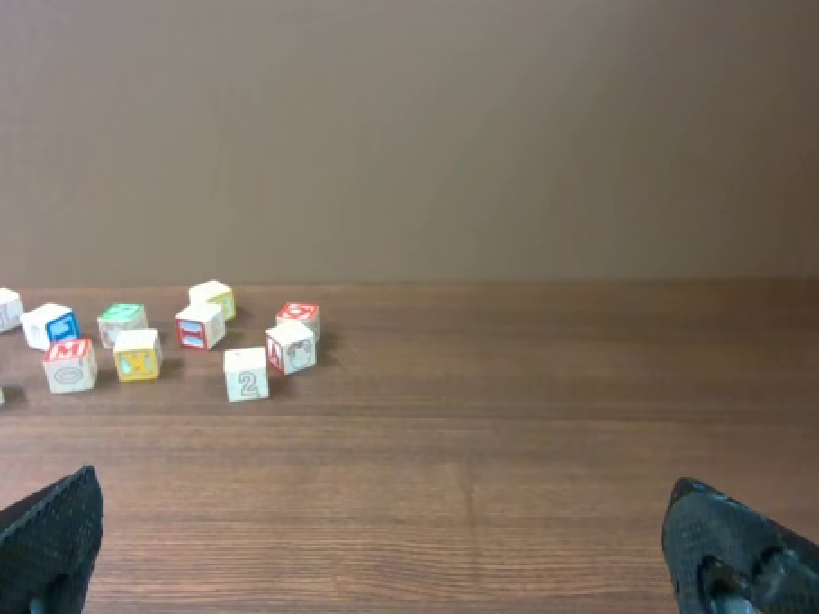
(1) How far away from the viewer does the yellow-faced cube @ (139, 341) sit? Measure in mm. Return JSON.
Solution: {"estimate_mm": 462}
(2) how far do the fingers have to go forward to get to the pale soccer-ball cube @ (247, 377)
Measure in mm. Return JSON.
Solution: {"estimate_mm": 294}
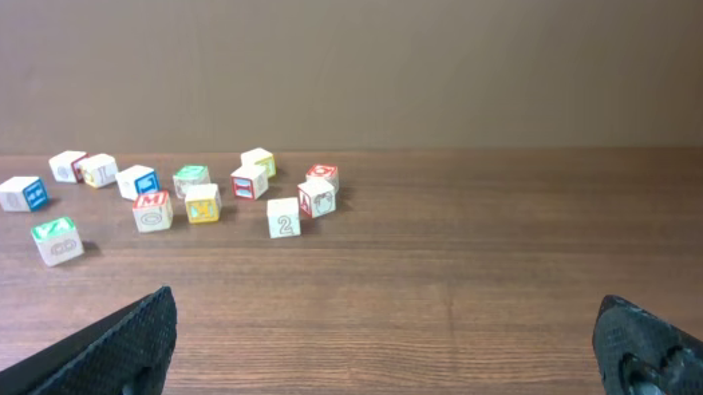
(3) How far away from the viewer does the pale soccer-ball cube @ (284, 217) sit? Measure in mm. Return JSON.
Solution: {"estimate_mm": 431}
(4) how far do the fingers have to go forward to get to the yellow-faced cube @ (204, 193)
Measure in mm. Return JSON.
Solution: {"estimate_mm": 331}
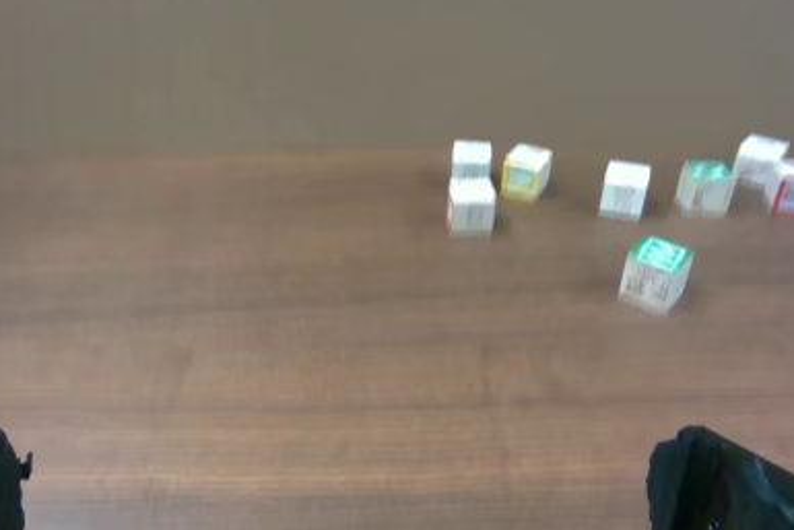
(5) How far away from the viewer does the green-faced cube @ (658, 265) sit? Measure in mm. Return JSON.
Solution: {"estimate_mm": 394}
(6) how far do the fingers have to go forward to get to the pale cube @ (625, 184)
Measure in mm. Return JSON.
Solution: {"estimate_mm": 384}
